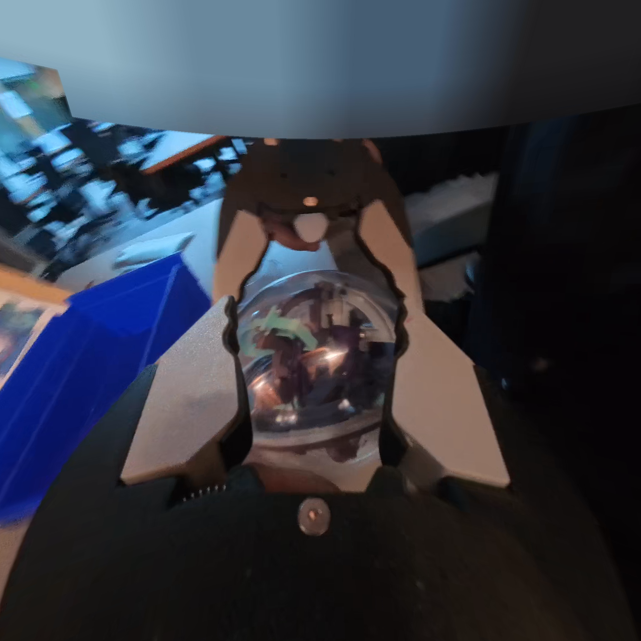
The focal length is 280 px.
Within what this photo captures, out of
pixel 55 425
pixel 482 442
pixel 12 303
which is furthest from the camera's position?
pixel 12 303

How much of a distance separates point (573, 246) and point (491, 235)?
0.292 ft

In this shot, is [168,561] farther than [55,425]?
No

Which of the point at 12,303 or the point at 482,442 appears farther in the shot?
the point at 12,303

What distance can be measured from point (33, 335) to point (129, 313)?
0.411 feet

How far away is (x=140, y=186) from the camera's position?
6.297 ft

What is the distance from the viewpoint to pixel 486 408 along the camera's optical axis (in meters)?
0.074

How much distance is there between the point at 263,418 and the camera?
0.161 m

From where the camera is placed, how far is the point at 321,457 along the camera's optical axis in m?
0.171

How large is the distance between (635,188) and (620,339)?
98 mm

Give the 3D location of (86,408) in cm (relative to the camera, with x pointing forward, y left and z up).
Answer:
(39.6, 33.6, -12.8)

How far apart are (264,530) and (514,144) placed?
34.8cm

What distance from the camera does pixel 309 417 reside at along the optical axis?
157 millimetres

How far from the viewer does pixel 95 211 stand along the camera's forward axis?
3.941 metres

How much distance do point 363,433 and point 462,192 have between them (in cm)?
194.8

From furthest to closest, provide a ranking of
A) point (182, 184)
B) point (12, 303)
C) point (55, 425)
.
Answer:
point (182, 184)
point (12, 303)
point (55, 425)

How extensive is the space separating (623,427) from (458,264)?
4.262 feet

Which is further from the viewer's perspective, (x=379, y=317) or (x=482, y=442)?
(x=379, y=317)

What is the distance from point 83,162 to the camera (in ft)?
12.454

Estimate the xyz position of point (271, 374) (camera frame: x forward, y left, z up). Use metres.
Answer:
(0.167, 0.029, -0.033)

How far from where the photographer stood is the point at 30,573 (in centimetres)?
4.6

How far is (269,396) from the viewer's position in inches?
6.41

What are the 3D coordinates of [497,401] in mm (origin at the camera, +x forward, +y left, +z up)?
(77, -49, -22)
